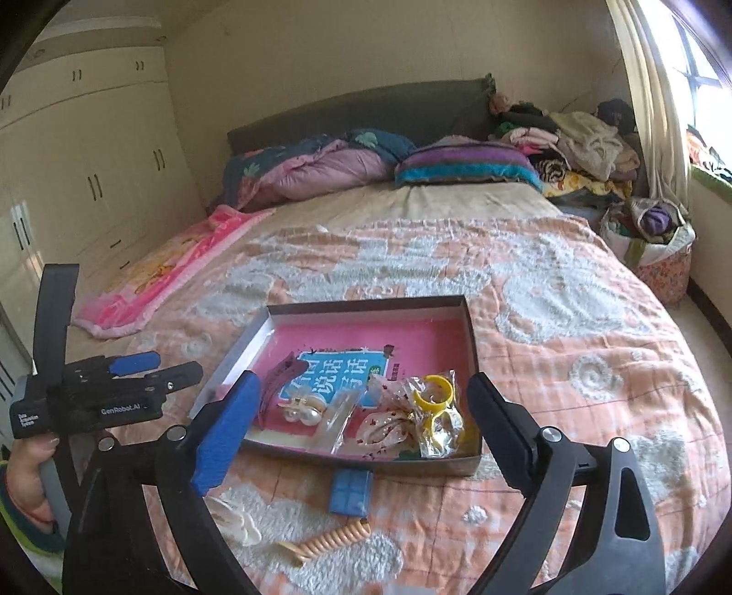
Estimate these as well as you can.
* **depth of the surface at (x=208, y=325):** 0.475 metres
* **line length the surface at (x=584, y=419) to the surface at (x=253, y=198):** 1.484 metres
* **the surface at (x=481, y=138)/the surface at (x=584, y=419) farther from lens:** the surface at (x=481, y=138)
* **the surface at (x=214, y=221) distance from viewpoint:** 1.188 metres
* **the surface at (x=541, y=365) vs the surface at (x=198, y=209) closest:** the surface at (x=541, y=365)
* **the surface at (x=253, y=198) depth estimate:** 1.284 metres
